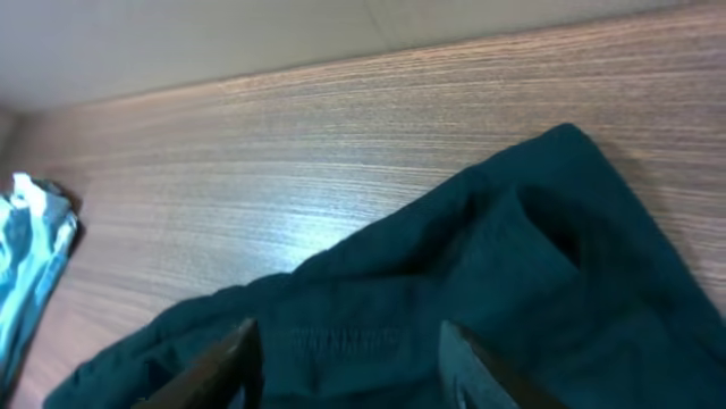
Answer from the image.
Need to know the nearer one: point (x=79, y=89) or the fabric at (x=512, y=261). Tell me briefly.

The fabric at (x=512, y=261).

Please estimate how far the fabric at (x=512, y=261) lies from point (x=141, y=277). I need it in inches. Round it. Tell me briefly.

Roughly 13 inches.

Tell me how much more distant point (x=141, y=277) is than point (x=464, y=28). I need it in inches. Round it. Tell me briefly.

Point (x=141, y=277) is 4 inches farther back.

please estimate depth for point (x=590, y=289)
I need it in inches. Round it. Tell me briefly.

Looks like 7 inches.

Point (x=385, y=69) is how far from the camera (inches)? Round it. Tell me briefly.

That's 11 inches.

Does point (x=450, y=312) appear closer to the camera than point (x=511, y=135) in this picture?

yes

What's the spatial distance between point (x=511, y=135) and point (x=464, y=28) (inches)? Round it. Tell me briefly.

~3 inches

